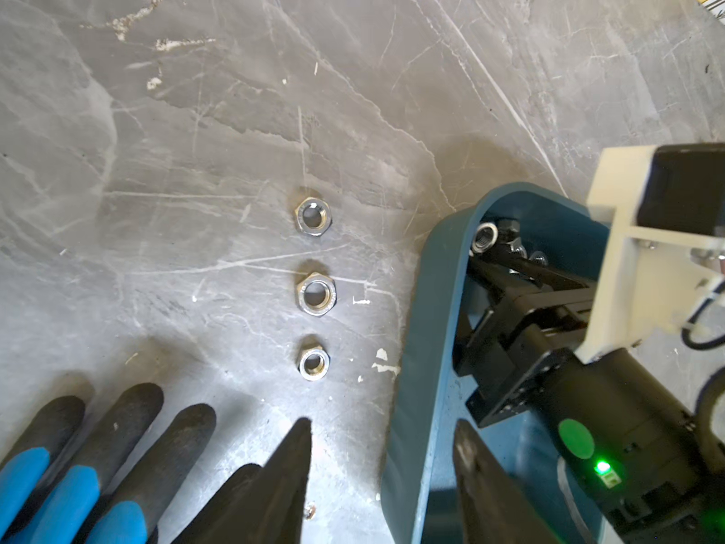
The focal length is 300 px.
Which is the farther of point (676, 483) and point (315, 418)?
point (315, 418)

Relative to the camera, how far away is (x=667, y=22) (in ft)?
1.13

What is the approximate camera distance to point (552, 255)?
0.26m

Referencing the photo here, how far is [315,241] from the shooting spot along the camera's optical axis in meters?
0.20

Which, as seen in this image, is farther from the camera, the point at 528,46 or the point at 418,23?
the point at 528,46

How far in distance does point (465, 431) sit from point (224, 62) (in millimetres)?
210

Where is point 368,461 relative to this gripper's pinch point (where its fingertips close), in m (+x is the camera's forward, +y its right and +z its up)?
(0.120, 0.000, -0.076)

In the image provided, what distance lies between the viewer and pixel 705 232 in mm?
108

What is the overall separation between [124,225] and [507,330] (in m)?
0.20

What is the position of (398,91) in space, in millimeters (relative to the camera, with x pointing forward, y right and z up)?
(216, 27, 122)

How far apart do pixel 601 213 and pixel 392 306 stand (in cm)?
13.2

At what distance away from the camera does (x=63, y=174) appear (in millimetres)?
153

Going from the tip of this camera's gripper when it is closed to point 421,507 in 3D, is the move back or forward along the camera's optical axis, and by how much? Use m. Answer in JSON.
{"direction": "forward", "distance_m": 0.058}

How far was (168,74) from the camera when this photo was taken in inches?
6.56

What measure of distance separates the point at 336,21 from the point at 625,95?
0.33 meters

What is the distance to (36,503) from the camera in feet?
0.46

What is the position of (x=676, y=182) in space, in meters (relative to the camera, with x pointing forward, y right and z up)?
(0.114, 0.126, 0.033)

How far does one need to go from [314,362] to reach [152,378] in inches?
3.40

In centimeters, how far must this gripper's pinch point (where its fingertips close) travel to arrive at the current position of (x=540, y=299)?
10.6

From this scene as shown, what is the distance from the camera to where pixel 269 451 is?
0.19 m

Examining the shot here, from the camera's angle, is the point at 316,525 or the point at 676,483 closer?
the point at 676,483

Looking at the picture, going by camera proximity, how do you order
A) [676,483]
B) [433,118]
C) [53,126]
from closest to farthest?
[676,483] → [53,126] → [433,118]

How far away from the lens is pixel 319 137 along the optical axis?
0.20m

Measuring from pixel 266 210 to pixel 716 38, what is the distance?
65.4cm

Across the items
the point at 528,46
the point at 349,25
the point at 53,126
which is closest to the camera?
the point at 53,126

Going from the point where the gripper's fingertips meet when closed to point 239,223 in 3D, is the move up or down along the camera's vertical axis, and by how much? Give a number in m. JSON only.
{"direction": "up", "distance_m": 0.075}

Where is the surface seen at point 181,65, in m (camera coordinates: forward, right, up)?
(0.168, -0.099, 0.106)
